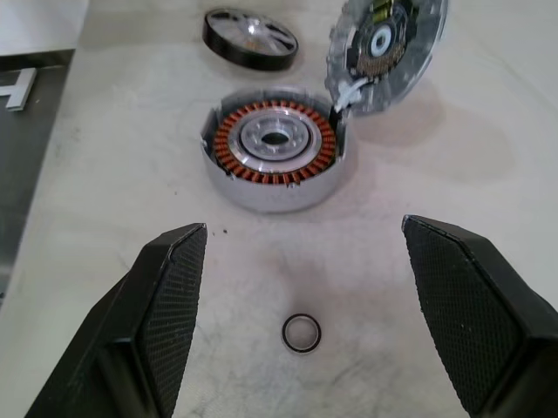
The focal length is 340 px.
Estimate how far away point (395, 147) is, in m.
0.234
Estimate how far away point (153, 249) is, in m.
0.076
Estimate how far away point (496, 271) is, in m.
0.067
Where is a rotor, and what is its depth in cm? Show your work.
Position in the image: (249, 37)
Opposite edges: (203, 26), (295, 53)
Size in the image = sqrt((295 - 203)^2 + (53 - 26)^2) = 96 px
Actual size ≈ 7.9 cm
Distance = focal length * actual size / size in the image = 340 * 7.9 / 96 = 28.0 cm
